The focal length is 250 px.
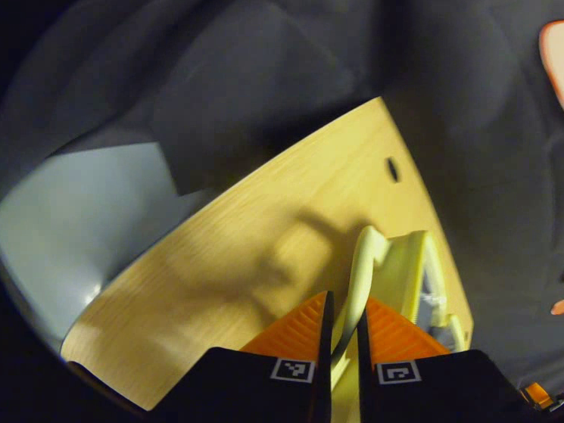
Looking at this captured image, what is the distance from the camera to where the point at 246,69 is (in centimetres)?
49.5

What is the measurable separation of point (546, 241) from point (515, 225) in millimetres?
131

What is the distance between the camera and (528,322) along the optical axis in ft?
1.520

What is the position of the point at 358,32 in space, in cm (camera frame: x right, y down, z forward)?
(12.5, -41.7, 34.9)

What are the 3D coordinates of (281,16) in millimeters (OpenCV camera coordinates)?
(-42, -456, 353)

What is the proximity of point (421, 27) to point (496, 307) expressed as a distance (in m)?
1.121

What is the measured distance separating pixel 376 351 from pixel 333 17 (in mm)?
568

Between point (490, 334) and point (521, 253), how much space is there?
0.583m

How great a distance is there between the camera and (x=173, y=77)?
1.672ft

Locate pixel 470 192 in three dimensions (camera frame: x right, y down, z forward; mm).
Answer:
(462, -47, 466)

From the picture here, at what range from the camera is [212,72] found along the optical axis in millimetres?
507

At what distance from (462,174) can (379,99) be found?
0.963 ft

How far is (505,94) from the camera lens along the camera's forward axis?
0.260 meters

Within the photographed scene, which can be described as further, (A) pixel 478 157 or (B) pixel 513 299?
(B) pixel 513 299

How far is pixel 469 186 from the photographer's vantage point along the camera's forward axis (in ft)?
1.503

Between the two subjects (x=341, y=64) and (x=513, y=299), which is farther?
(x=513, y=299)

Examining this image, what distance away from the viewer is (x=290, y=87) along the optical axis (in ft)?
1.712

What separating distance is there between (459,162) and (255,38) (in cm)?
58.7

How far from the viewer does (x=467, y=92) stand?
319mm

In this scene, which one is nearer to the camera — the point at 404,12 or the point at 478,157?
the point at 404,12

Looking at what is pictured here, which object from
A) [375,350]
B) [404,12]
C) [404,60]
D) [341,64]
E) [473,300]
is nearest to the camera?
[375,350]

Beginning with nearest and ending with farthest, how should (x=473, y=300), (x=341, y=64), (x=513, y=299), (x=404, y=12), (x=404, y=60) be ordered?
(x=404, y=12) → (x=404, y=60) → (x=341, y=64) → (x=513, y=299) → (x=473, y=300)

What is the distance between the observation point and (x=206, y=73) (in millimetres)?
508
